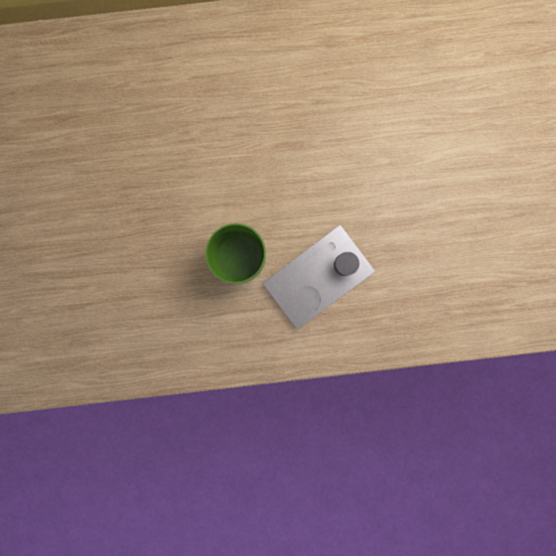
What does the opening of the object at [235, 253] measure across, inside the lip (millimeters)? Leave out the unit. 81
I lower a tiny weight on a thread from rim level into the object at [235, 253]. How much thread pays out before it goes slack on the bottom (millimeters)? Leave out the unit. 76
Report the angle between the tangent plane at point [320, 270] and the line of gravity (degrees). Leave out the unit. 89
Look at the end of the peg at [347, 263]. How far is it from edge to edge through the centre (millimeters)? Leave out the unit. 36
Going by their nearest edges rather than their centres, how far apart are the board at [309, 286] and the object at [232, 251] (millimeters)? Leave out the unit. 15
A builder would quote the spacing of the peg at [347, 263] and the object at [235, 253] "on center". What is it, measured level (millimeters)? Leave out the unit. 166
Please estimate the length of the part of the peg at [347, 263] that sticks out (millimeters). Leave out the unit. 28
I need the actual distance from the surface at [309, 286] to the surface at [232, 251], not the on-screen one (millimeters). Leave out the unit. 132
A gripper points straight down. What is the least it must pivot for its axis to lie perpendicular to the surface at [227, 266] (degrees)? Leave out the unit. 1
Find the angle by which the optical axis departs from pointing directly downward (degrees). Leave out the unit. 2
